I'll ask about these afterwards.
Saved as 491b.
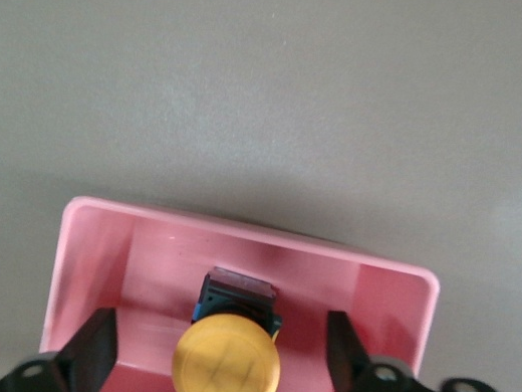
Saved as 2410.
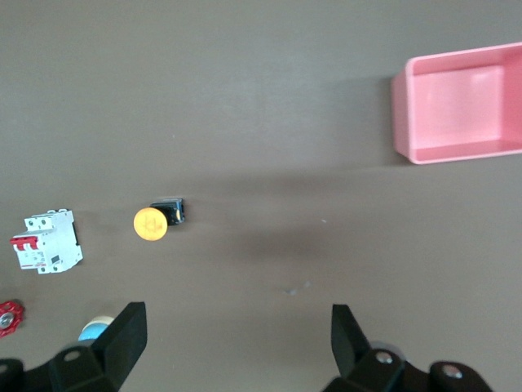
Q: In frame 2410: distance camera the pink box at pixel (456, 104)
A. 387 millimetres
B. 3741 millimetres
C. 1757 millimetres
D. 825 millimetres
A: A
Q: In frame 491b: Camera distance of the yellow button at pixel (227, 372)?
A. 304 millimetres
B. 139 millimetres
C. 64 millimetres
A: B
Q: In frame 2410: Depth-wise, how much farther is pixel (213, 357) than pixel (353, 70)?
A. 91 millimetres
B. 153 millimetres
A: A
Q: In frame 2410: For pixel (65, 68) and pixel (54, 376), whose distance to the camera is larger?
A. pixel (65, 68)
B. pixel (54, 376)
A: A
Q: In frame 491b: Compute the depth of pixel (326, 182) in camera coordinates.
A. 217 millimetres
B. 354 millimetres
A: A
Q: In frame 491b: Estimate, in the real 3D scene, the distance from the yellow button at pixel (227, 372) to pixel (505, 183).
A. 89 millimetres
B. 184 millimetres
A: B
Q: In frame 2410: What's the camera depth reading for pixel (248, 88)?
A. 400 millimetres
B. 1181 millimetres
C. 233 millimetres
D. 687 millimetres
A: A
